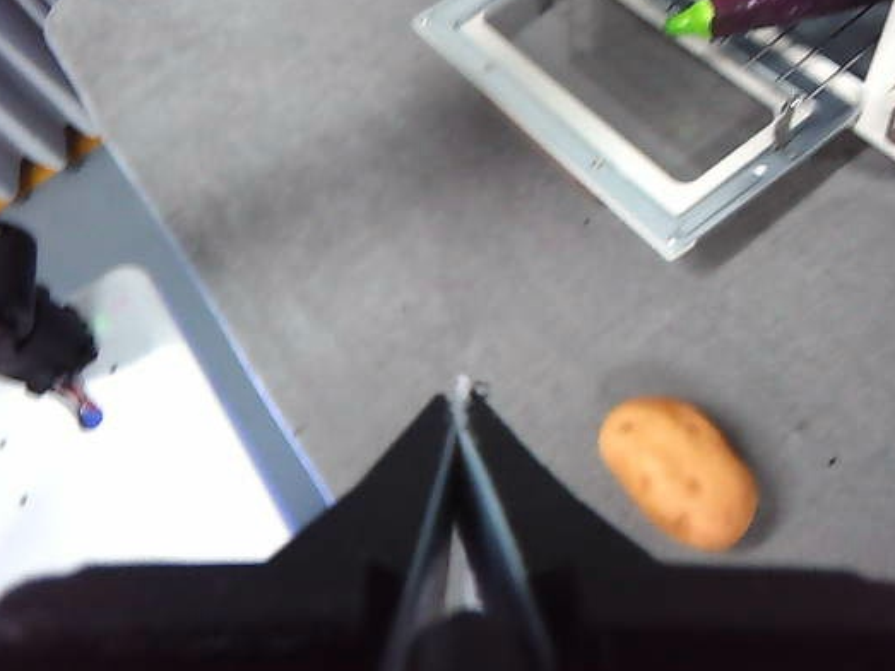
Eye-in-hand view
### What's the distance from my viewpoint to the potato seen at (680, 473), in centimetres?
About 40.7 centimetres

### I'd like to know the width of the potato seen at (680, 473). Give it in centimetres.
About 6.0 centimetres

